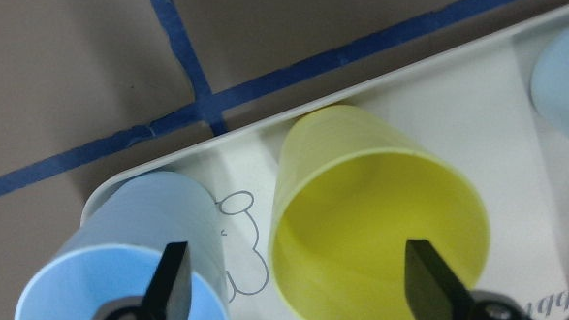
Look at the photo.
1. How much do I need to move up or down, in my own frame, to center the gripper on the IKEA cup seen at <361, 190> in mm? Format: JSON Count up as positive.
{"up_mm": 3}
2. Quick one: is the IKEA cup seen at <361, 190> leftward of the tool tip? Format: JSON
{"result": false}
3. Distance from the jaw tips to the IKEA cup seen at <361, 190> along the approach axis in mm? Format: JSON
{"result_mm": 68}
